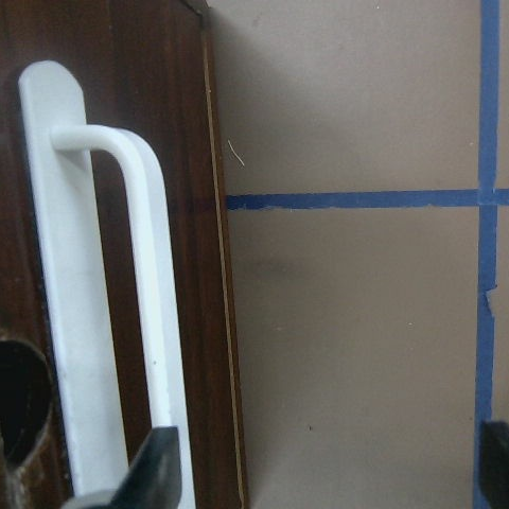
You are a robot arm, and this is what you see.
Operator: What distance separates the white handle near (59, 140) from the camera?
Robot: Approx. 15.7 centimetres.
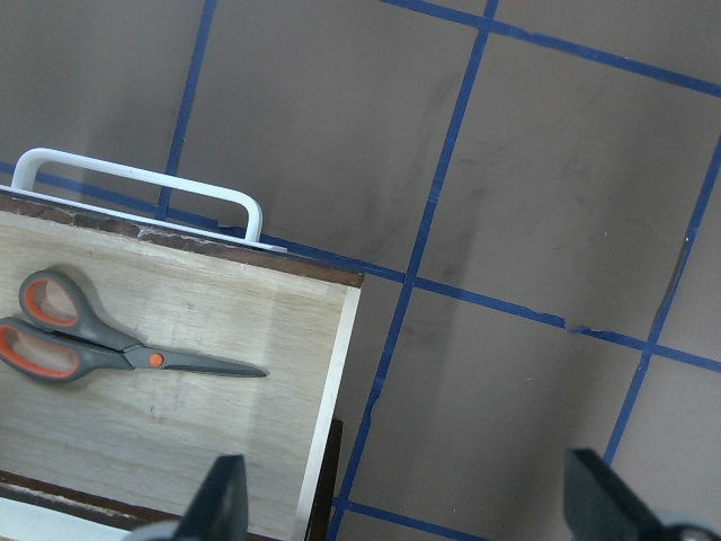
Operator: What distance separates the white handle from the camera?
Robot: Approx. 34.6 centimetres.
